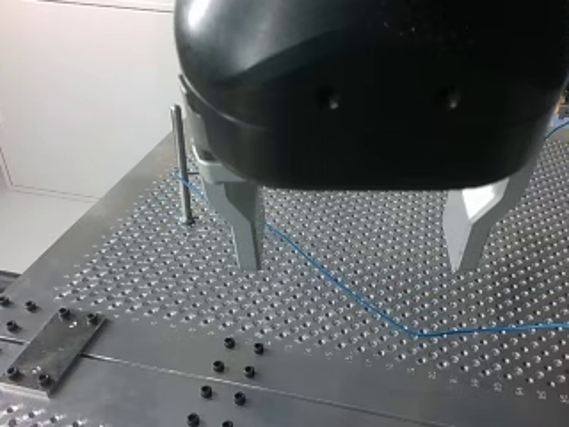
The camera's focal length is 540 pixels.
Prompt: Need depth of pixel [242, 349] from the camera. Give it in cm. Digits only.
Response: 52.4

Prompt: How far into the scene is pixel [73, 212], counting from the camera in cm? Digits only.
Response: 193.8

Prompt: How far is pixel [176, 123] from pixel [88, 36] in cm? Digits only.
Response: 116.6

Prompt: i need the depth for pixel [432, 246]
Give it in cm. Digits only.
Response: 67.4

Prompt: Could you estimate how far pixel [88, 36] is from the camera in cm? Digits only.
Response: 163.2

